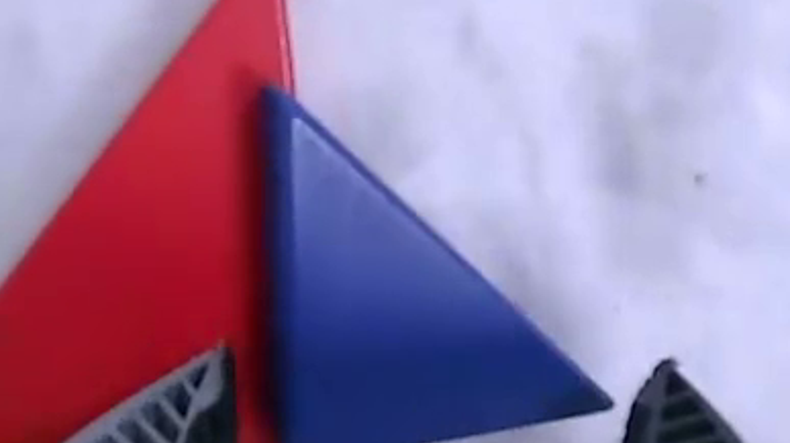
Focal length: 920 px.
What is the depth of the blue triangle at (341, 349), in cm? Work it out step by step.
Actual size ≈ 3.2 cm
Edge pixels: (278, 417), (443, 242)
Size in pixels = √((443 - 278)² + (417 - 242)²) = 241 px
Distance from the camera = focal length · actual size / size in pixels = 920 · 3.2 / 241 = 12.2 cm
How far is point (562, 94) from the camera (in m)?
0.113
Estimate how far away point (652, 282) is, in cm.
12.2
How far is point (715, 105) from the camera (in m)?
0.114
